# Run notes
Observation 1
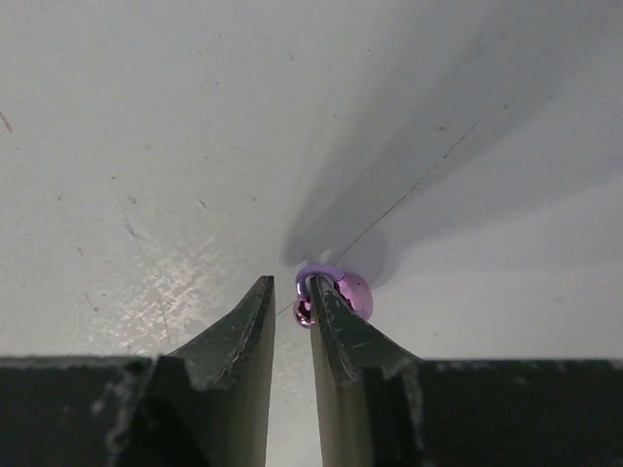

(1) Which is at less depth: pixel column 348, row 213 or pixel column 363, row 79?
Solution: Pixel column 363, row 79.
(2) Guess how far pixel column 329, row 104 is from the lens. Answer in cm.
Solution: 12.2 cm.
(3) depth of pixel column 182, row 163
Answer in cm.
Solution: 13.8 cm.
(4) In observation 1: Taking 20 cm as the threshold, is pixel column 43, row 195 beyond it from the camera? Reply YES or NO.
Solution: NO.
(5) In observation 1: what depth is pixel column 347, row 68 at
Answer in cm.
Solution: 11.7 cm.
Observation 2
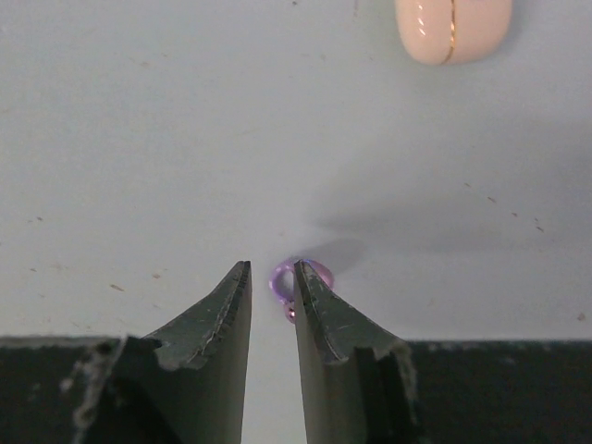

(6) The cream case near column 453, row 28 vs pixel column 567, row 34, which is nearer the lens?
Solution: The cream case near column 453, row 28.
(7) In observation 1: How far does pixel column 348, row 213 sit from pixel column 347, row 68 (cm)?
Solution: 4.6 cm.
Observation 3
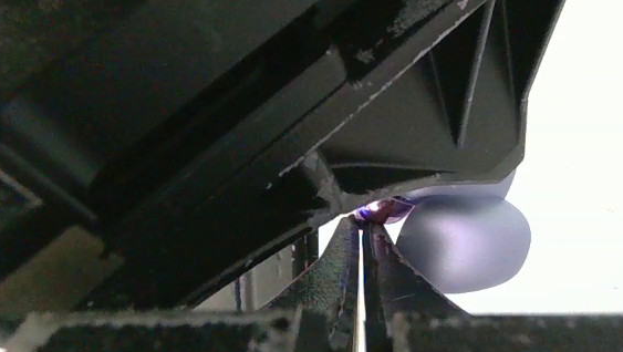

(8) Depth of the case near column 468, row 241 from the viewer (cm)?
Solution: 12.3 cm.
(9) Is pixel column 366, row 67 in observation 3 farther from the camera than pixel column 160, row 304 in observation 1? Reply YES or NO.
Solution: NO.
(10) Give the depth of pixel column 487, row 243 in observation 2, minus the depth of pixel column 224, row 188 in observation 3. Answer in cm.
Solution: 14.3 cm.
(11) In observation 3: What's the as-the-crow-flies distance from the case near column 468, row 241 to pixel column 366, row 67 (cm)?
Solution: 7.8 cm.
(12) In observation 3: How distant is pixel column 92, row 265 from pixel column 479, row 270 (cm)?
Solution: 10.2 cm.
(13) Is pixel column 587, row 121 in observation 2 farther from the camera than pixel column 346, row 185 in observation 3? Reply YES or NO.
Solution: YES.
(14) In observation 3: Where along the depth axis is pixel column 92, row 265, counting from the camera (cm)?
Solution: 5.3 cm.
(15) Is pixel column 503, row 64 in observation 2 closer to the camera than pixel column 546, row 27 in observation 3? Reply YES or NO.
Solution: NO.
